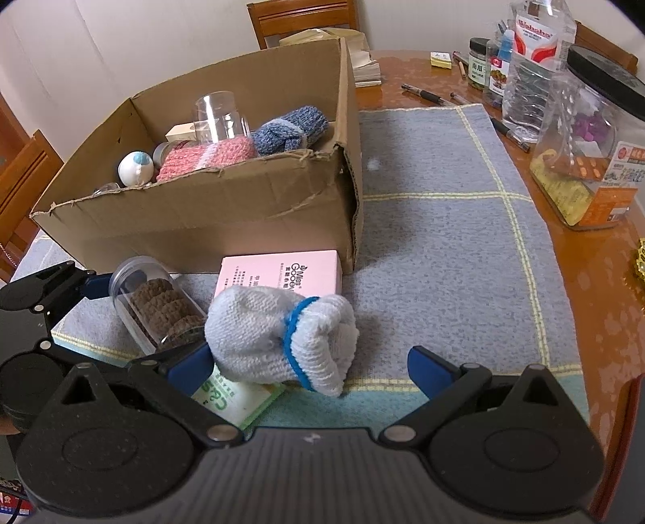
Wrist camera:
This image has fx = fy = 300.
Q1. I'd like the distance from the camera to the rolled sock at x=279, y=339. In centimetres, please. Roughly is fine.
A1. It's 13 centimetres away.

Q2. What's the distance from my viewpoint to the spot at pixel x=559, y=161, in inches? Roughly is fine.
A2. Around 8 inches.

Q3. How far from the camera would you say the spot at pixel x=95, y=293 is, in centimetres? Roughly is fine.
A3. The depth is 19 centimetres.

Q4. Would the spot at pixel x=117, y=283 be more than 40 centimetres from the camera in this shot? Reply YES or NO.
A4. NO

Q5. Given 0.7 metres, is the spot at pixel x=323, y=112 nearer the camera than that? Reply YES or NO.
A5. YES

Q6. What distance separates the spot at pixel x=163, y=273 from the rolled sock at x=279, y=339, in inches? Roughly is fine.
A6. I'd say 5 inches.

